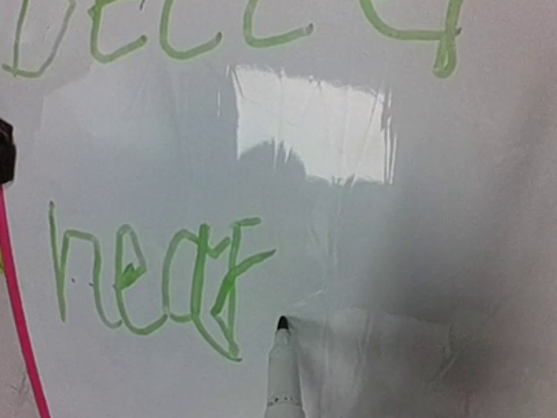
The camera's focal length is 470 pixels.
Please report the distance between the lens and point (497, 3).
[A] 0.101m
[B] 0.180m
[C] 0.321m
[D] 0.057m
A
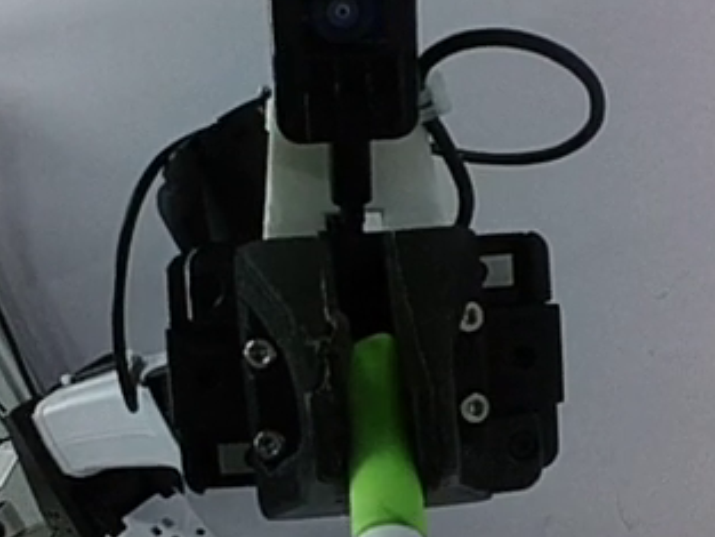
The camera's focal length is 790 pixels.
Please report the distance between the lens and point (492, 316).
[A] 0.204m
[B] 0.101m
A
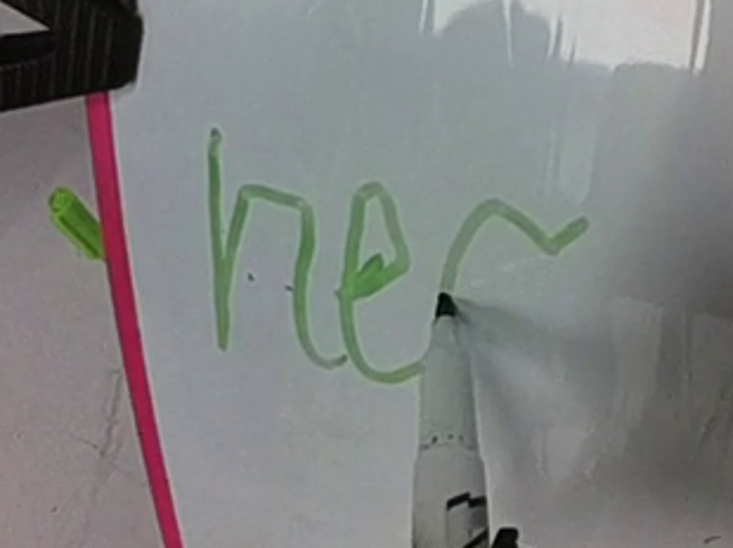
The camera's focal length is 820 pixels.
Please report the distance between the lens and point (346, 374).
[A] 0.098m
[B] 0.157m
B
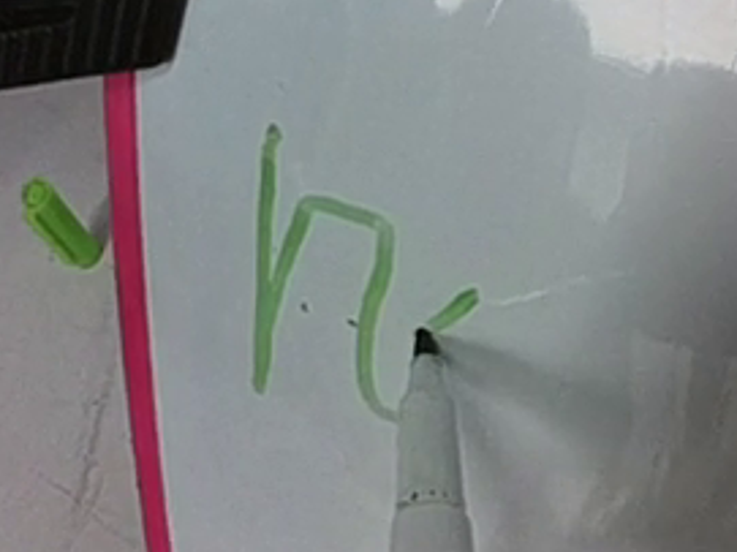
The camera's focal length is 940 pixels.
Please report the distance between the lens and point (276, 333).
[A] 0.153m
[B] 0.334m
A
